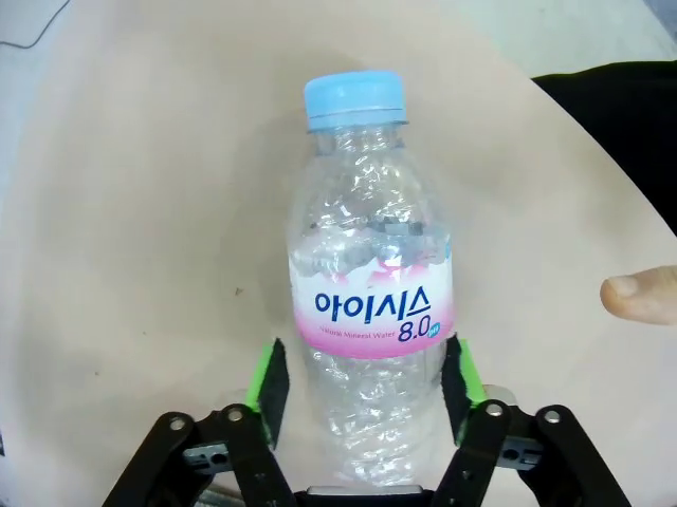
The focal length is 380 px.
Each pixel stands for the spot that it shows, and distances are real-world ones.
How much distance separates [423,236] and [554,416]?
0.218 feet

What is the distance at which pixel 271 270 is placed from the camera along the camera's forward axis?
16.1 centimetres

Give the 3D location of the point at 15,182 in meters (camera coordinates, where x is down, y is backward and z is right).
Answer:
(-0.037, -0.133, -0.156)

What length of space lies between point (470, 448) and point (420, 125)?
4.72 inches

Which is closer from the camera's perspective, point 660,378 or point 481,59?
point 481,59

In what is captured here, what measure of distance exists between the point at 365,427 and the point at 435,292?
6.3 cm

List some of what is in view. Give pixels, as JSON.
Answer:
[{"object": "clear plastic bottle", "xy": [370, 317]}]

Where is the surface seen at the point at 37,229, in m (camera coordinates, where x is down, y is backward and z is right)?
(-0.015, -0.142, -0.145)

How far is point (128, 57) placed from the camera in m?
0.13

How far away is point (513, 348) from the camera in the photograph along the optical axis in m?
0.19

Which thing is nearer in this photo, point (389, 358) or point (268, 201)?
point (389, 358)

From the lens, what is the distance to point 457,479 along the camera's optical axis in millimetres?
74

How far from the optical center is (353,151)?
109mm

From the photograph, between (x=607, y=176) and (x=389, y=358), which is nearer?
(x=389, y=358)

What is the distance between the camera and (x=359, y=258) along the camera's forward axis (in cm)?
11.0

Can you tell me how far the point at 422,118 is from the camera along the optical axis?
5.76 inches

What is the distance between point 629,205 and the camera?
0.17 meters

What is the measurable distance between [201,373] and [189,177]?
0.09 m
